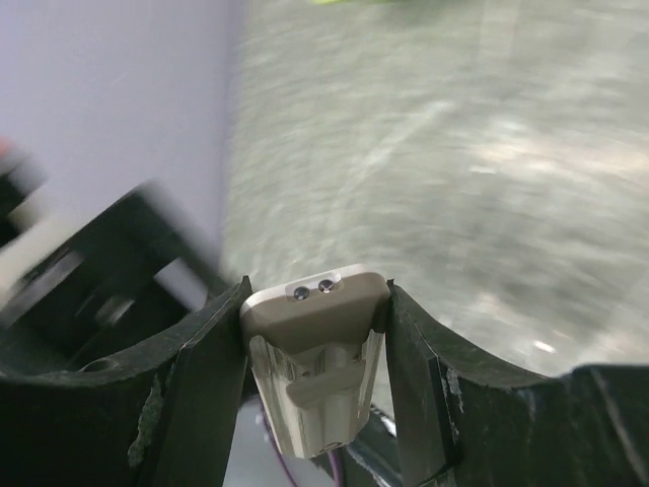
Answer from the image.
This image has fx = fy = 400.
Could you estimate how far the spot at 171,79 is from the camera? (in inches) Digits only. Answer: 26.9
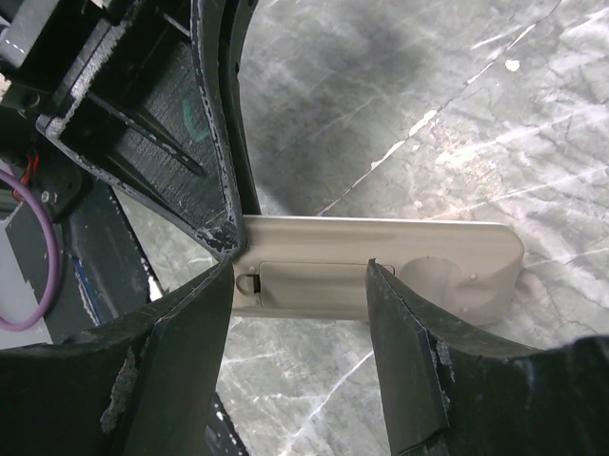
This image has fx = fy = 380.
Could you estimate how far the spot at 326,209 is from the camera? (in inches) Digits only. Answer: 8.8
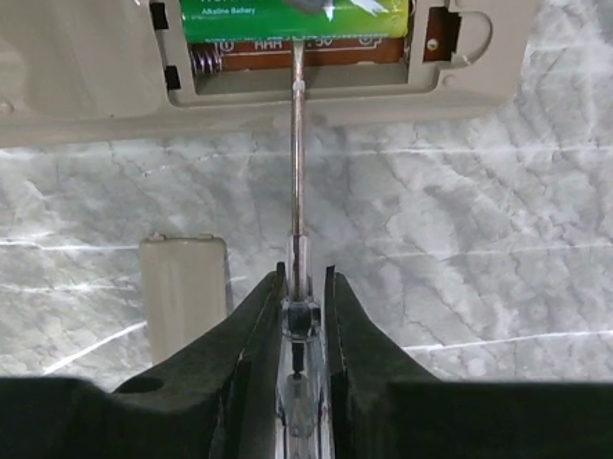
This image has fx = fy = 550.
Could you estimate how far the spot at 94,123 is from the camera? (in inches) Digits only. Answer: 4.5
